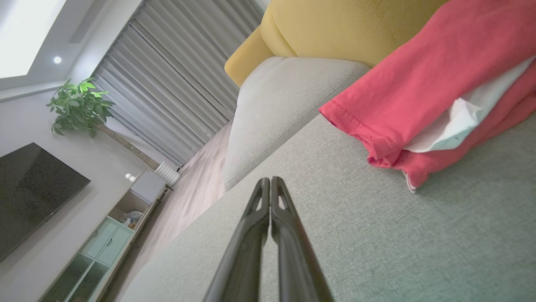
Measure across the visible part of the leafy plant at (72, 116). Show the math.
True size: about 72.5 cm
Edges: (58, 133), (95, 90)
Size in pixels = sqrt((95 - 58)^2 + (133 - 90)^2) = 57 px
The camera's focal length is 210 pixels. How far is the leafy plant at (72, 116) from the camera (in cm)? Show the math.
Distance = focal length * true size / size in pixels = 210 * 72.5 / 57 = 267.1 cm
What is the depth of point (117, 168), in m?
2.905
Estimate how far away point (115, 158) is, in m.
2.983
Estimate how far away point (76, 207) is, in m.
2.175
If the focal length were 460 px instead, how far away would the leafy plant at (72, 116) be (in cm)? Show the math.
Distance = focal length * true size / size in pixels = 460 * 72.5 / 57 = 585.1 cm
